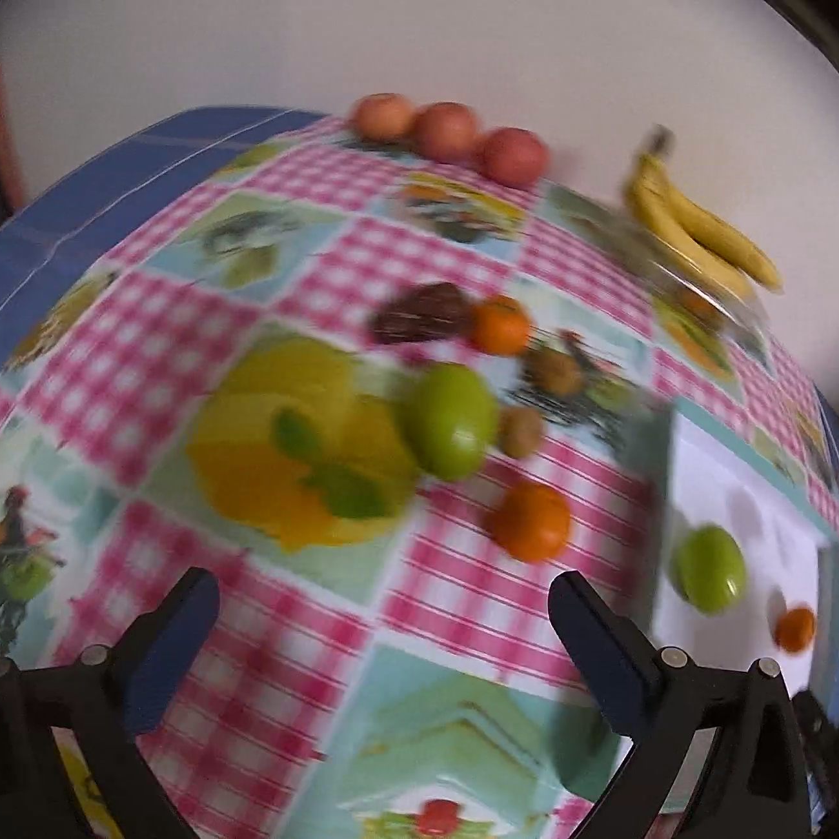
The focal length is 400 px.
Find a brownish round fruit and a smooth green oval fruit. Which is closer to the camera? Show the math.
Brownish round fruit: at (446, 126), depth ≈ 29.9 cm
Smooth green oval fruit: at (450, 415), depth ≈ 16.3 cm
Compare the depths: 16.3 < 29.9
Closer to the camera: smooth green oval fruit
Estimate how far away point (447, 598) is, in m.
0.159
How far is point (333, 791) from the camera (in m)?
0.115
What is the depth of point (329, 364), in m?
0.203
